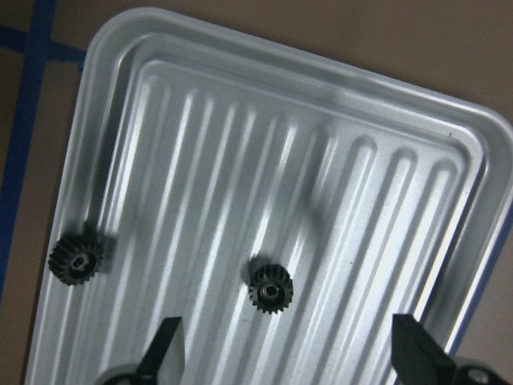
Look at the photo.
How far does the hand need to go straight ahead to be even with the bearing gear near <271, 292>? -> ~0.9 in
